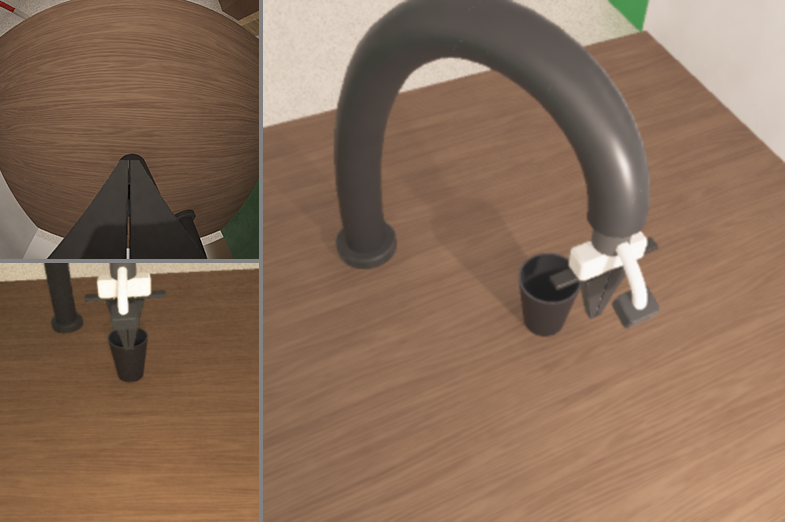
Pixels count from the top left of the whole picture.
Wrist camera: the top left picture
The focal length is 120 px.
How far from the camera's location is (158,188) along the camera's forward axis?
269mm

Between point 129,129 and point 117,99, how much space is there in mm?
60

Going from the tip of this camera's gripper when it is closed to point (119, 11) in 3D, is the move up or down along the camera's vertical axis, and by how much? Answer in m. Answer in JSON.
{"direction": "up", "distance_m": 0.261}

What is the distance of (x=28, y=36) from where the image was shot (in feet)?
0.517

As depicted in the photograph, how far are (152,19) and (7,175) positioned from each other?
68.5 cm

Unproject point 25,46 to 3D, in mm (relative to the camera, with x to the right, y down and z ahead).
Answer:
(-255, -204, 166)

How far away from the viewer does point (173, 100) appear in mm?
209

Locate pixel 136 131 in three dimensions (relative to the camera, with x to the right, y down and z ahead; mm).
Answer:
(13, 3, 227)

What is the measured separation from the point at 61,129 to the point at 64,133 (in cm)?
1.2

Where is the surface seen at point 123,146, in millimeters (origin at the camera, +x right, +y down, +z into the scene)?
(-11, 34, 236)

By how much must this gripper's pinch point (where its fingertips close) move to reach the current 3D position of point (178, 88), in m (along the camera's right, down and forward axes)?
(0.092, -0.106, 0.107)

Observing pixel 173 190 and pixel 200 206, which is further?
pixel 200 206

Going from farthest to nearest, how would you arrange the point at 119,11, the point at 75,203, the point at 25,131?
the point at 75,203, the point at 25,131, the point at 119,11

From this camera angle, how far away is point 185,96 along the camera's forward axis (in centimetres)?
20.7

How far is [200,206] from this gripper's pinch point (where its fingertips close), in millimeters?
397

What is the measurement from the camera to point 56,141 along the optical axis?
0.770ft

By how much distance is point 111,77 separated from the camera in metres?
0.199

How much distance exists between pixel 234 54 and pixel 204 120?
0.644ft

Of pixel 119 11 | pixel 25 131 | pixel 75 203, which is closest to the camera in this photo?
pixel 119 11

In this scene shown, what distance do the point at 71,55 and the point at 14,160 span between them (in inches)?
14.47

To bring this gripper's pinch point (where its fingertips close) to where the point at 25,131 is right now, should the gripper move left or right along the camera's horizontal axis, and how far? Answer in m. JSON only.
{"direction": "left", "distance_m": 0.264}

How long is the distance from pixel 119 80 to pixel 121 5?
170 millimetres

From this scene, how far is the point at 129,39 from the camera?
0.581 feet

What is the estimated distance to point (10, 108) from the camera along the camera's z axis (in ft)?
0.692

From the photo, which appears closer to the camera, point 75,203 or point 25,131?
point 25,131

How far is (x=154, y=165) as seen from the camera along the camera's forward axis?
0.249 meters
